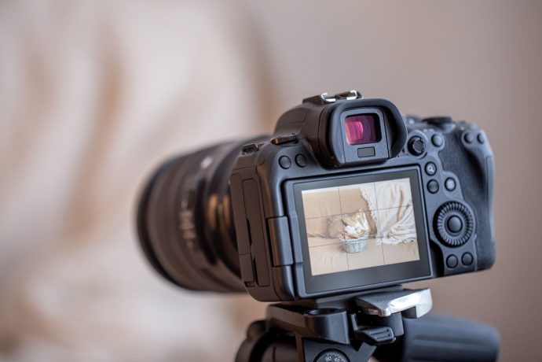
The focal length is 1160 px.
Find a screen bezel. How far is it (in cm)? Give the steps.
Location: (371, 271)
Edge pixels: (301, 246), (426, 229)
Apparent span = √((426 − 301)² + (246 − 229)²) = 126 px
Actual span ≈ 6.1 cm
Distance from the camera = focal length × actual span ÷ apparent span = 1160 × 6.1 ÷ 126 = 56.2 cm
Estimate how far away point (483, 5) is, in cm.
96.4
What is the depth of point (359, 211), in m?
0.560
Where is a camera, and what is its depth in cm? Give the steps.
Location: (326, 204)
Edge pixels: (137, 226), (492, 182)
Apparent span = √((492 − 137)² + (226 − 182)²) = 358 px
Actual span ≈ 17.5 cm
Distance from the camera = focal length × actual span ÷ apparent span = 1160 × 17.5 ÷ 358 = 56.7 cm
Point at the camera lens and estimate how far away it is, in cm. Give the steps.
Location: (192, 221)
Edge pixels: (191, 155), (194, 289)
Apparent span = √((194 − 191)² + (289 − 155)²) = 134 px
Actual span ≈ 8.8 cm
Distance from the camera = focal length × actual span ÷ apparent span = 1160 × 8.8 ÷ 134 = 76.2 cm
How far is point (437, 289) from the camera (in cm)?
99.8
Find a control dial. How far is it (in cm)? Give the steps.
Location: (454, 223)
Edge pixels: (452, 201), (455, 245)
Apparent span = √((455 − 452)² + (245 − 201)²) = 44 px
Actual span ≈ 2.2 cm
Distance from the camera = focal length × actual span ÷ apparent span = 1160 × 2.2 ÷ 44 = 58.0 cm
